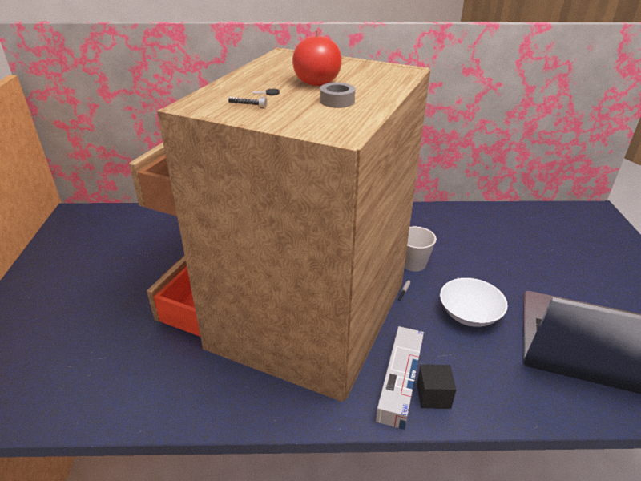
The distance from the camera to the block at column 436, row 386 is 82.4 cm.
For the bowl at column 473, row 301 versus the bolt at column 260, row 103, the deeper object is the bowl.
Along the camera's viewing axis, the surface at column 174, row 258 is 117.9 cm out.
